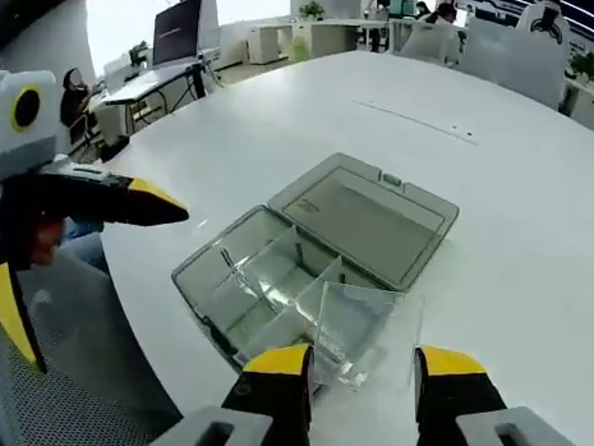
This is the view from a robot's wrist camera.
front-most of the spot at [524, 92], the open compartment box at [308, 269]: The open compartment box at [308, 269].
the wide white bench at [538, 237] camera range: 24.0 cm.
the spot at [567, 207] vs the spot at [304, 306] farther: The spot at [567, 207].
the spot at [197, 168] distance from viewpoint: 44.2 cm.
